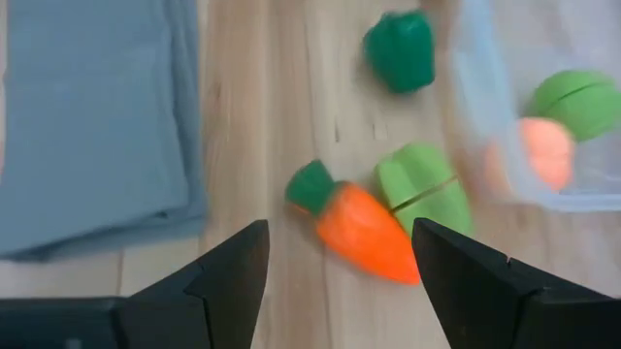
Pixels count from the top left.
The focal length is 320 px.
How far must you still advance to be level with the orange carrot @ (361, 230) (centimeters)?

Around 5.7cm.

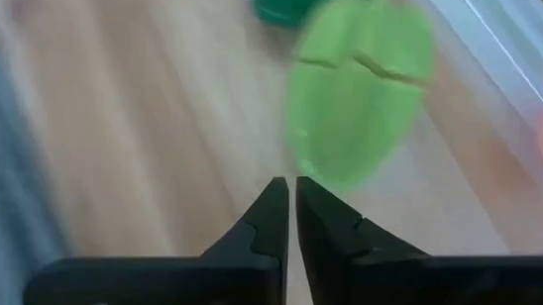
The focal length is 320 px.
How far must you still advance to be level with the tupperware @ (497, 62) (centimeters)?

Around 5.2cm.

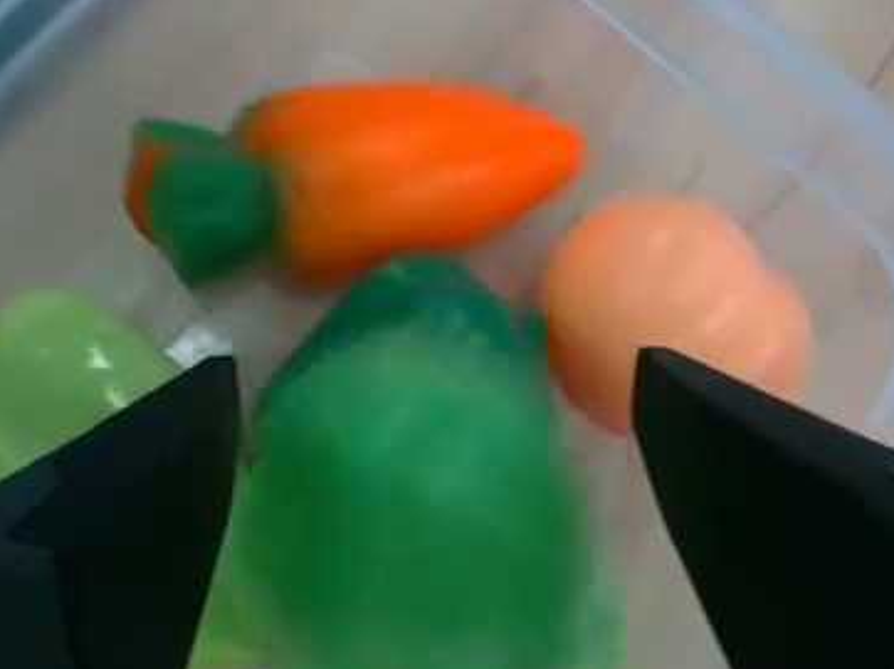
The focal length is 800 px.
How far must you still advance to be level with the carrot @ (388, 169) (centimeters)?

Around 4.4cm.

